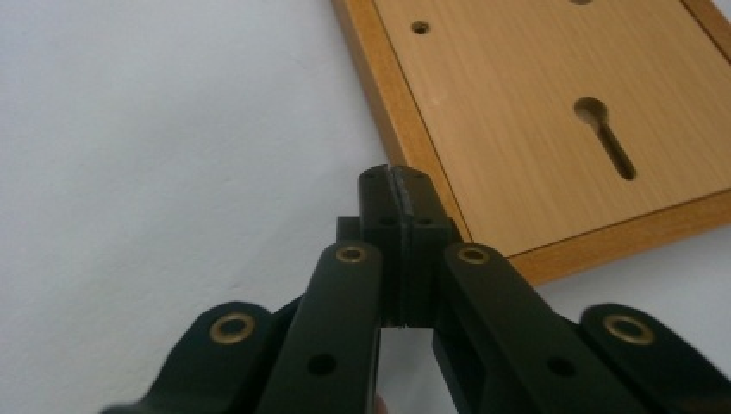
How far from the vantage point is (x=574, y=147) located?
0.142 meters

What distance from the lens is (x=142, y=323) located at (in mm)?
129

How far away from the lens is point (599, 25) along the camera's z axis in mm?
168

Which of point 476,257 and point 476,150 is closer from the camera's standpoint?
point 476,257

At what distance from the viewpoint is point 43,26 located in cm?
17.0

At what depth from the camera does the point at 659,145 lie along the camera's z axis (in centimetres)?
14.2

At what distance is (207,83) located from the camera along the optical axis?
0.164 metres

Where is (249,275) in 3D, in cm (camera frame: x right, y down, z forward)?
(-4.3, 2.5, 13.6)

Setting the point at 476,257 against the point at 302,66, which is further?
the point at 302,66

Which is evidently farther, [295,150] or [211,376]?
[295,150]

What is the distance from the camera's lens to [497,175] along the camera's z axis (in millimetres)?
136

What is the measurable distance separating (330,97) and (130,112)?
0.085 meters

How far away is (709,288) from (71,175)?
238 millimetres

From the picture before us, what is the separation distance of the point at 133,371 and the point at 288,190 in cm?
8.1

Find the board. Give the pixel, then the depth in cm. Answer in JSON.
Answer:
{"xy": [552, 111], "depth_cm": 15.0}

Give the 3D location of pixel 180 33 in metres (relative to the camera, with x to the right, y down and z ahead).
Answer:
(-0.086, -0.081, 0.173)

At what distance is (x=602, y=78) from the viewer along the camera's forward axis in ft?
0.520

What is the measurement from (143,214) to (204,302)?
4.3 centimetres
